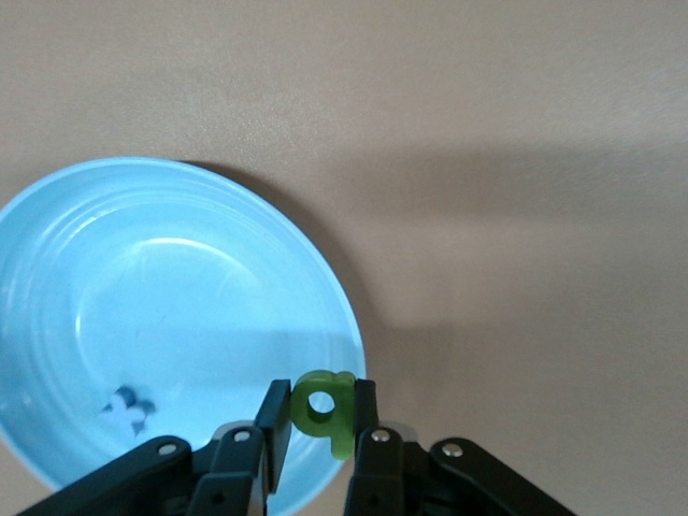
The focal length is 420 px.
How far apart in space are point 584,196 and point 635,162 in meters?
0.025

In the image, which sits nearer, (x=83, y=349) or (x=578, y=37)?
(x=578, y=37)

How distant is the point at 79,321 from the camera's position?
22.1 centimetres

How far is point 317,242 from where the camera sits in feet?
0.666

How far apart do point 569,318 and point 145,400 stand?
0.227 m

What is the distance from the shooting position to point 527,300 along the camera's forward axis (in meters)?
0.201

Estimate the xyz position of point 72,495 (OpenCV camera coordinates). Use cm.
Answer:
(-6.1, 5.2, 9.2)

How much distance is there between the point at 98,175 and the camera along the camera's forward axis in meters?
0.184

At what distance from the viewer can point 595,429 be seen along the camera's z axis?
0.215m

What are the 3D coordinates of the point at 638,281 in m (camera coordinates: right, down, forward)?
(0.137, 0.009, 0.194)

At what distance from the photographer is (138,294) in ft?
0.703

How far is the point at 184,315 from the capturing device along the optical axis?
21.5cm

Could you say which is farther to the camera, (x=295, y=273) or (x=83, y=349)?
(x=83, y=349)

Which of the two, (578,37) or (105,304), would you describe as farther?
(105,304)

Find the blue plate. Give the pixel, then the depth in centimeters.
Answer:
[161, 280], 21.1 centimeters

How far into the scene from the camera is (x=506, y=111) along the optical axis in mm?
181

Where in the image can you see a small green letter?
[324, 406]

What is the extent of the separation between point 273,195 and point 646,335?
193mm

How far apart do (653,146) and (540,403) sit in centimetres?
13.2
